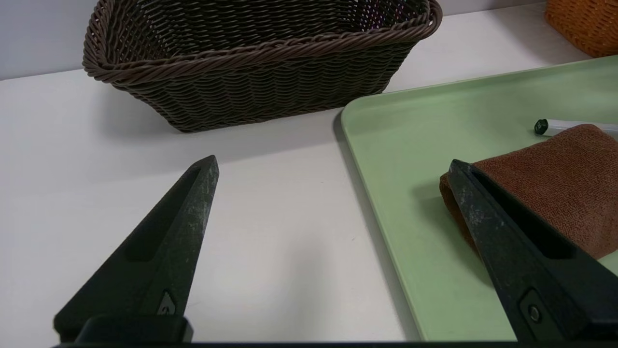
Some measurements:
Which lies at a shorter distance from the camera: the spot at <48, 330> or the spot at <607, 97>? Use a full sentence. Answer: Out of the spot at <48, 330> and the spot at <607, 97>, closest to the camera is the spot at <48, 330>.
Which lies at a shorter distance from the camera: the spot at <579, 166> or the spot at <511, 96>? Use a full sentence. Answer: Out of the spot at <579, 166> and the spot at <511, 96>, closest to the camera is the spot at <579, 166>.
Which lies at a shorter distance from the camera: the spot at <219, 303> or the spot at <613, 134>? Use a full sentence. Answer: Out of the spot at <219, 303> and the spot at <613, 134>, closest to the camera is the spot at <219, 303>.
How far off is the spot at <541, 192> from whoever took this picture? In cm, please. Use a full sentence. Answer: The range from the camera to the spot at <541, 192> is 19.5 centimetres.
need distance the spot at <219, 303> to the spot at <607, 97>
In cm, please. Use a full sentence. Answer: The spot at <607, 97> lies at a distance from the spot at <219, 303> of about 43.3 centimetres.
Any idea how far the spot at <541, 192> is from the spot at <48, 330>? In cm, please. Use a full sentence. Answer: Between the spot at <541, 192> and the spot at <48, 330>, the distance is 34.5 centimetres.
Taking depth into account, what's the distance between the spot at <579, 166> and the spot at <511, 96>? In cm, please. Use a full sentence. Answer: The distance from the spot at <579, 166> to the spot at <511, 96> is 16.3 centimetres.
